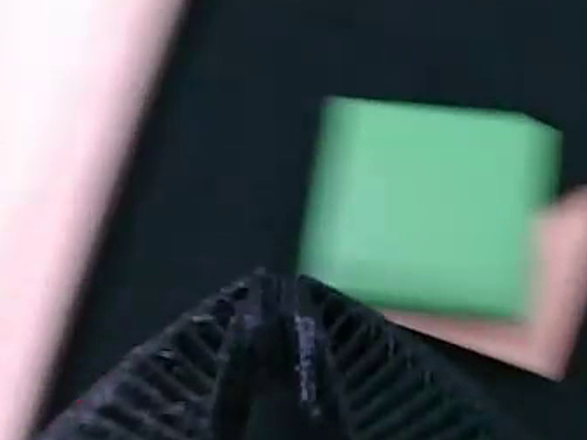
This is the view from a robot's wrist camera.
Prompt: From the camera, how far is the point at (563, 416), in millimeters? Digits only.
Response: 141

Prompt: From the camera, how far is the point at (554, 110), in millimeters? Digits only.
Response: 144

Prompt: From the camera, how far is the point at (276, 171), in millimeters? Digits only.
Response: 141

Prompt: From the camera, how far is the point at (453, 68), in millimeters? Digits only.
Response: 143

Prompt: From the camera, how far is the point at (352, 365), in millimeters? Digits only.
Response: 109

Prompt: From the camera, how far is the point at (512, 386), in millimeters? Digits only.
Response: 142

